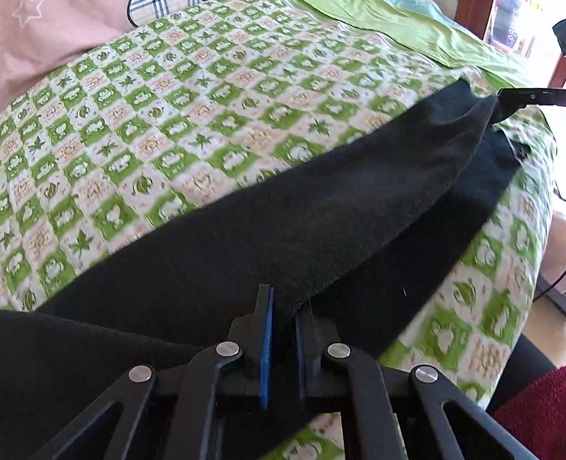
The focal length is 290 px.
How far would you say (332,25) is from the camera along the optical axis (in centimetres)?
44.1

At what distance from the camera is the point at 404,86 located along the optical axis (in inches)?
12.55

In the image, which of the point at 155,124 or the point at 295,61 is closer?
the point at 155,124

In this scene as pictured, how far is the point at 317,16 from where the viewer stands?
0.466m

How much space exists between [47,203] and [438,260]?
1.243ft

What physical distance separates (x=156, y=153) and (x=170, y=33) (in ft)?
0.972

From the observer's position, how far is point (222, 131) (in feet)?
0.963

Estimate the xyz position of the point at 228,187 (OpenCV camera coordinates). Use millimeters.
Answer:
(-48, -37, 246)

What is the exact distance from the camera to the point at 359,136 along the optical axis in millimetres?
267

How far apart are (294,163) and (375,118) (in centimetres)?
11.0

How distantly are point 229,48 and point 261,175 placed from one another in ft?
0.917

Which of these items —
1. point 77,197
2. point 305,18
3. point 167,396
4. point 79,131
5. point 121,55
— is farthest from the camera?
point 305,18

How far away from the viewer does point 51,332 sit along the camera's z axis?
0.421 ft

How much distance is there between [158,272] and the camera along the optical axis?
159 mm

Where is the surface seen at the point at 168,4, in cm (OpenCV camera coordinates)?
(-23.2, -45.4, 40.6)

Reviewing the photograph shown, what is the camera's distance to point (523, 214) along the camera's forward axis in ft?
0.682

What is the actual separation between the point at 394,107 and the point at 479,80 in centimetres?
22.1

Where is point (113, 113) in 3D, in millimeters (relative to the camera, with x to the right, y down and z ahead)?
(-226, -154, 306)

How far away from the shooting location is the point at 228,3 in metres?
0.439

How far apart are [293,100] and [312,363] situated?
0.305 m

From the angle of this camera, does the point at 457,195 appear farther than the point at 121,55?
No

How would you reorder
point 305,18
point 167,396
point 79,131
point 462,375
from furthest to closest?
point 305,18
point 79,131
point 462,375
point 167,396

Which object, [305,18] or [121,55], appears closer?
[121,55]
